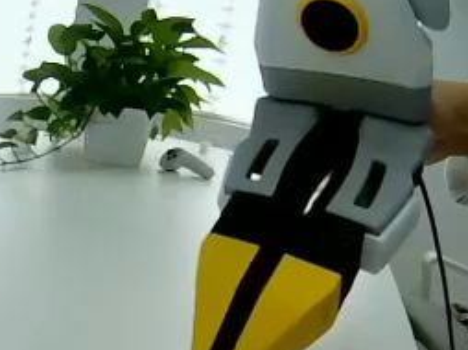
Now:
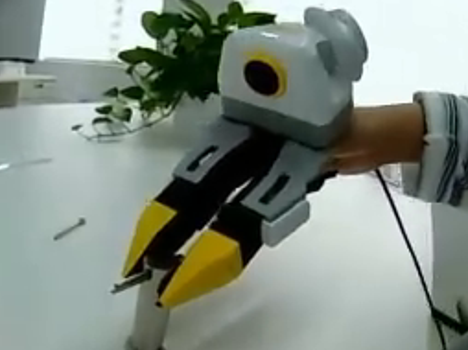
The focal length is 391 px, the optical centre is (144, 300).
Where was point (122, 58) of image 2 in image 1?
[28, 78]
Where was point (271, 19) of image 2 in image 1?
[189, 22]
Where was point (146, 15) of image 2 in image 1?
[54, 29]
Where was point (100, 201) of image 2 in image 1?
[0, 235]
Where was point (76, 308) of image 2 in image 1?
out of view
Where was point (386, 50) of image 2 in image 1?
hidden
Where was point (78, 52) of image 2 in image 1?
out of view
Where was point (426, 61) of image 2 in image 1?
hidden
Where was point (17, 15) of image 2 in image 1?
out of view
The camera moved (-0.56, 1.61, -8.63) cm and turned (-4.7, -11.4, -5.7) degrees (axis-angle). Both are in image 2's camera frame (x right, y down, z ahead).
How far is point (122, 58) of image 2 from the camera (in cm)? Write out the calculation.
Same point in image 1: (28, 78)
Lens distortion: too large to triangulate
Depth by eye ≈ 75.8 cm
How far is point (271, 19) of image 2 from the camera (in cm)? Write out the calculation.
Same point in image 1: (189, 22)
Lens distortion: too large to triangulate
Depth by eye ≈ 63.5 cm
